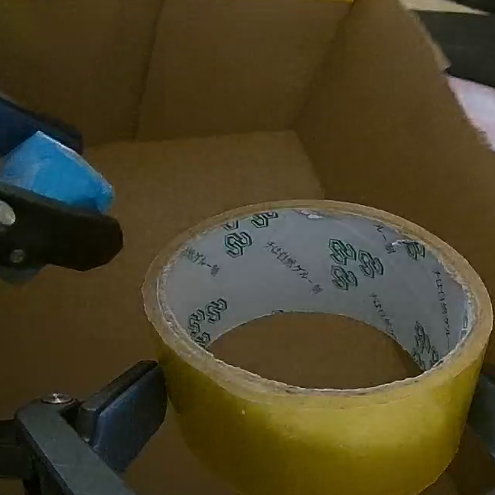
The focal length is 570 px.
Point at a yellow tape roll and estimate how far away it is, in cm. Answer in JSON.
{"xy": [310, 453], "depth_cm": 10.3}
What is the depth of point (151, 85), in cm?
26.6
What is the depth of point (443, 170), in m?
0.222
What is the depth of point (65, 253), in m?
0.140
